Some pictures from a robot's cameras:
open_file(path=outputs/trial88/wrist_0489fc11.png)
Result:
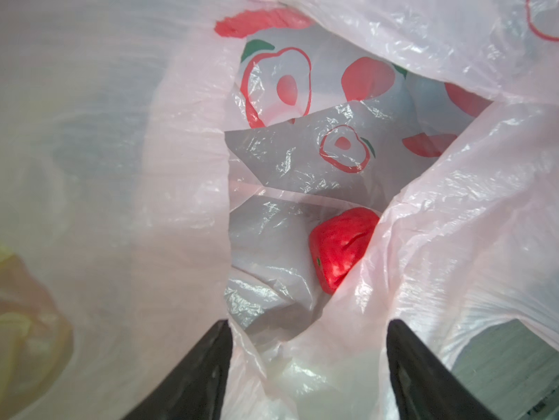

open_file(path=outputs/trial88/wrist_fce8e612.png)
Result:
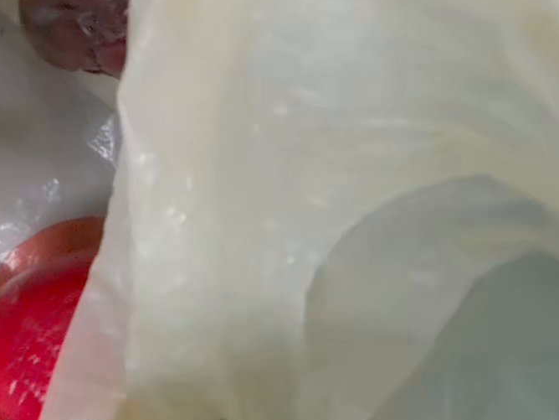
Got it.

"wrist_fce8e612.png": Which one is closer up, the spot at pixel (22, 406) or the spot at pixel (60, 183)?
the spot at pixel (22, 406)
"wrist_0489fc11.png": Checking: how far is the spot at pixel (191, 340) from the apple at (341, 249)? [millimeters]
approx. 133 mm
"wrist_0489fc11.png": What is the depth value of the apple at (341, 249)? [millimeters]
approx. 190 mm
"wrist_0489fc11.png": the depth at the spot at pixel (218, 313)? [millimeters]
approx. 202 mm
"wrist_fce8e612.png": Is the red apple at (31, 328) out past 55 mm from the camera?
yes
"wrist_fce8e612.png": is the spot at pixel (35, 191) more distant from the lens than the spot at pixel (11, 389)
yes
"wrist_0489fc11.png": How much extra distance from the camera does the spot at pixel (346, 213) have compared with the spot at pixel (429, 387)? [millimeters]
approx. 151 mm
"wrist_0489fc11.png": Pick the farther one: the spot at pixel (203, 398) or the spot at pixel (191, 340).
the spot at pixel (191, 340)
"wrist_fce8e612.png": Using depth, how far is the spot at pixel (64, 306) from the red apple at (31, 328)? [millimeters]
approx. 8 mm
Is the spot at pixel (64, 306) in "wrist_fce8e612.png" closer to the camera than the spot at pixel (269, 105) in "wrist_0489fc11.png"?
yes
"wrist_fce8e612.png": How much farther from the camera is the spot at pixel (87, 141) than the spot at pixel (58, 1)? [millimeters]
approx. 62 mm
